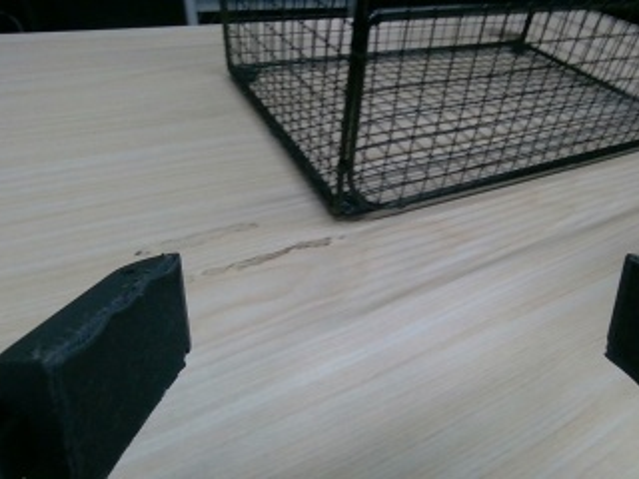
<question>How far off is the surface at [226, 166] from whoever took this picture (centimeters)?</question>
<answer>26.7 centimeters</answer>
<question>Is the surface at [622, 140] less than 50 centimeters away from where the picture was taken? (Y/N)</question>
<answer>Y</answer>
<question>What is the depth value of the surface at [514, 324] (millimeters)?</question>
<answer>184 millimeters</answer>
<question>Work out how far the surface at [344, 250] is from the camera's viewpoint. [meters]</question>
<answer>0.217 meters</answer>
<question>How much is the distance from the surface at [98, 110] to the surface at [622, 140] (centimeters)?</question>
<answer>38.3 centimeters</answer>
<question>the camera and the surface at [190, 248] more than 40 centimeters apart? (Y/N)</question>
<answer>N</answer>
